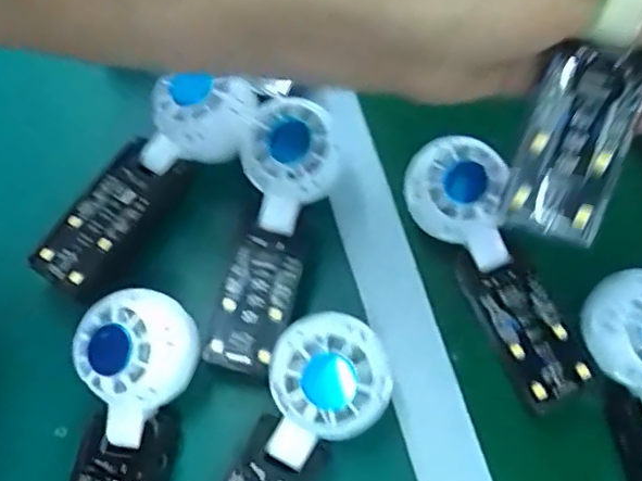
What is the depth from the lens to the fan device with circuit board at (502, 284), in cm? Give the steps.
Edges: (432, 141), (562, 402)
True span across the view ≈ 17.4 cm
Span in pixels = sqrt((562 - 432)^2 + (402 - 141)^2) = 292 px
Focal length ≈ 630 px
Depth = focal length * true span / span in pixels = 630 * 17.4 / 292 = 37.5 cm
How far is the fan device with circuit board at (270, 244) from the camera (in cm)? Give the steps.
Edges: (303, 97), (234, 373)
True span across the view ≈ 16.9 cm
Span in pixels = sqrt((303 - 234)^2 + (373 - 97)^2) = 284 px
Depth = focal length * true span / span in pixels = 630 * 16.9 / 284 = 37.5 cm
